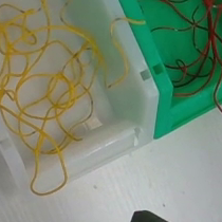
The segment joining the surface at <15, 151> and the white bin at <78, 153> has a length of 6.5 centimeters.
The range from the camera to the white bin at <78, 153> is 36.3 centimeters.
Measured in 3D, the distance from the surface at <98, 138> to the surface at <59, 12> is 11.1 centimeters.
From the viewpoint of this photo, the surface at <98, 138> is 37.3 centimeters away.
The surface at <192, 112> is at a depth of 40.6 centimeters.
